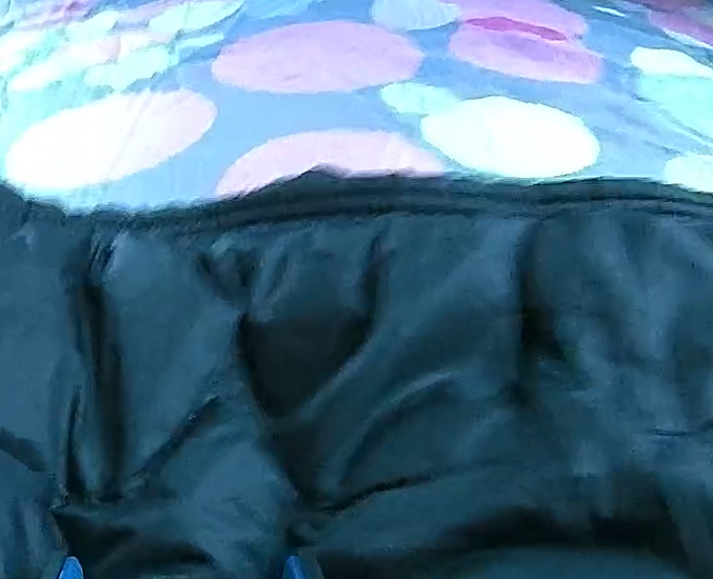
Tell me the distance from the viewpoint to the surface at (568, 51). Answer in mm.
About 454 millimetres.
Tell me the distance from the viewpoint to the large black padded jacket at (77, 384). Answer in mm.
About 144 millimetres.
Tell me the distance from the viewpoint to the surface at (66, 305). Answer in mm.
About 155 millimetres.
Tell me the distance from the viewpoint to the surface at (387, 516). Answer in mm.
About 129 millimetres.
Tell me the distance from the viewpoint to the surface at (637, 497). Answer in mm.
About 125 millimetres.
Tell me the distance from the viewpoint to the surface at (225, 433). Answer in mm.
About 141 millimetres.
